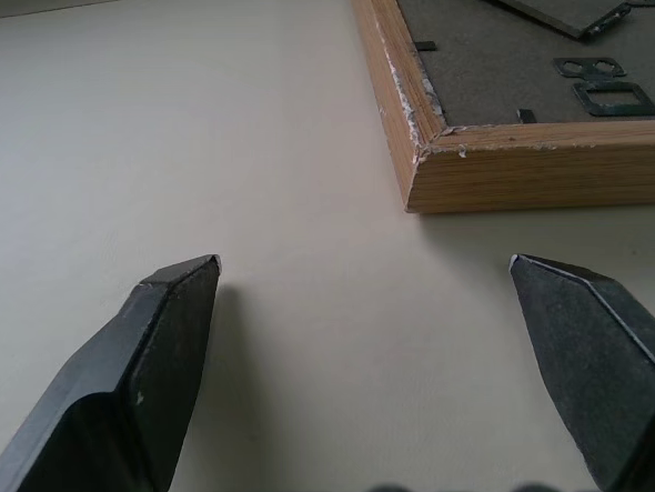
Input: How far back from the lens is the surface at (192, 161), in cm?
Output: 13.3 centimeters.
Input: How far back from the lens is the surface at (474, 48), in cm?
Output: 13.7 centimeters.
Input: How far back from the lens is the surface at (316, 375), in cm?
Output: 9.5 centimeters.
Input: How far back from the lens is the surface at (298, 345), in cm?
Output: 9.9 centimeters.
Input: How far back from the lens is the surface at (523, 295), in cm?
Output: 9.5 centimeters.
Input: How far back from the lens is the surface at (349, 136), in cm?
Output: 14.0 centimeters.
